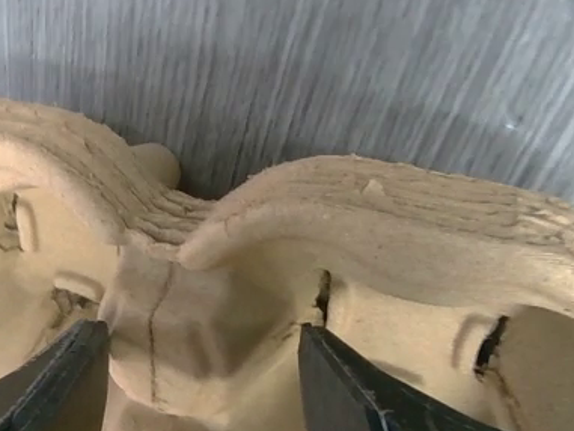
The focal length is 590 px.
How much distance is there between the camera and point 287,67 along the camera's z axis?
168 millimetres

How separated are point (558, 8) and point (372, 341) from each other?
3.66 inches

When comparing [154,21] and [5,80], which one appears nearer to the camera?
[154,21]

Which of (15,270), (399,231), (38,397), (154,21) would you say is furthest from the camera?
(15,270)

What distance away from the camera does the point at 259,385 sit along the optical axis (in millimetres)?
153

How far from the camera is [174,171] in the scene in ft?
0.615

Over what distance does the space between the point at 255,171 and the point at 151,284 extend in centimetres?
6.3

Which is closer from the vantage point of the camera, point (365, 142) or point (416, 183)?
point (416, 183)

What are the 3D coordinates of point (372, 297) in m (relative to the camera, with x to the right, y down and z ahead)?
(0.023, 0.022, 0.164)

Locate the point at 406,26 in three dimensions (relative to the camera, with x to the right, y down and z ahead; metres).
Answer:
(0.029, -0.046, 0.154)

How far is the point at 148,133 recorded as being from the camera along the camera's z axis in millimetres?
191

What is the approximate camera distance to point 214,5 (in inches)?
6.55

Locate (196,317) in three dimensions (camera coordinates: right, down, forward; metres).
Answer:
(-0.021, 0.023, 0.133)

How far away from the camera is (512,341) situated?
0.159 m

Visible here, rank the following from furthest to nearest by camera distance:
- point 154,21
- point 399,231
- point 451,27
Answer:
point 154,21 → point 451,27 → point 399,231

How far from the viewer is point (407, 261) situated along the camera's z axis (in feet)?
0.365

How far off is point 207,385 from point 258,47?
9.2 cm

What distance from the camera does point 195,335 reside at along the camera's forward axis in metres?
0.134

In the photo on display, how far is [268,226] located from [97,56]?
10.1 centimetres

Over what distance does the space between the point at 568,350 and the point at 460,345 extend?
31 millimetres

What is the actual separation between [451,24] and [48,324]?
0.151 m

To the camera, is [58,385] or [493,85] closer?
[58,385]

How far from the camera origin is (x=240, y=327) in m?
0.138
